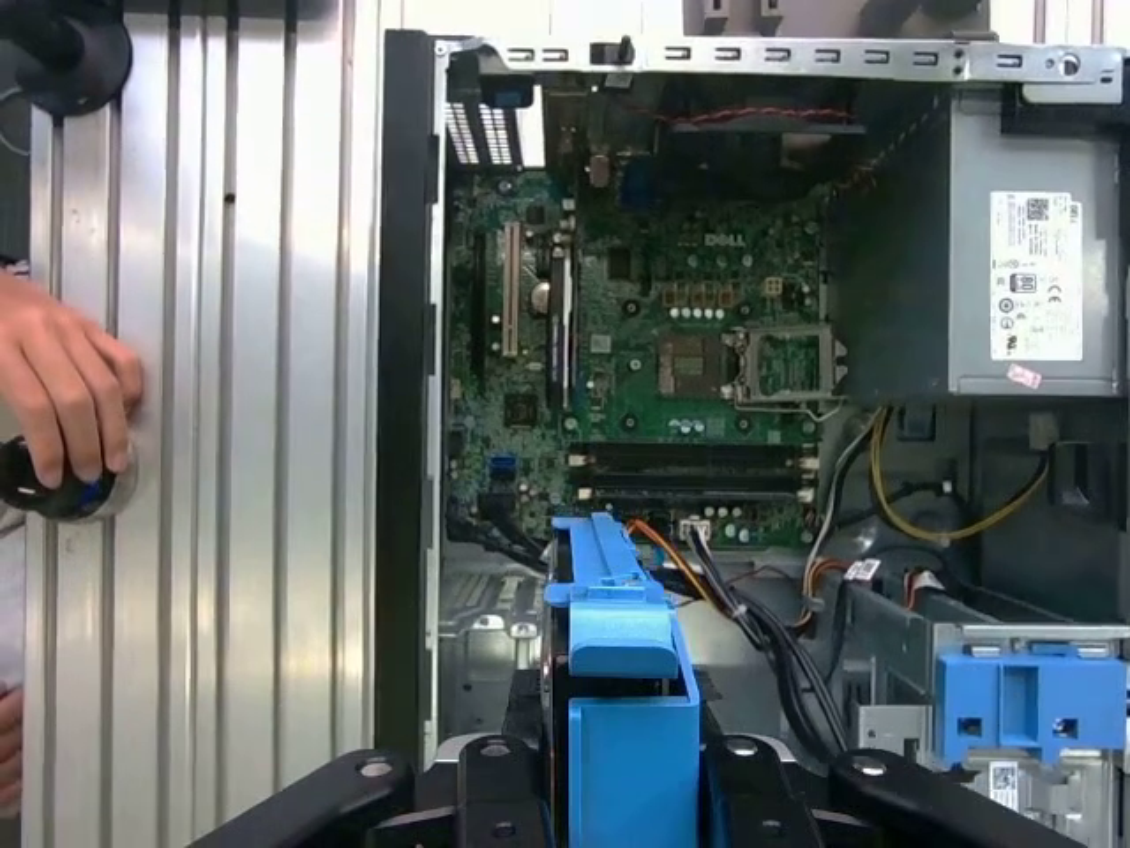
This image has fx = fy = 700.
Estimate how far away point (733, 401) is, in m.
0.458
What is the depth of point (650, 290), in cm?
46.0
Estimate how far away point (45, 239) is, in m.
0.479
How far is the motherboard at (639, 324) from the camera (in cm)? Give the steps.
Physical size ≈ 20.1 cm
Edge pixels: (630, 516), (645, 210)
Size in pixels = √((645 − 630)² + (516 − 210)²) = 306 px
Depth = focal length × physical size ÷ size in pixels = 700 × 20.1 ÷ 306 = 46.0 cm
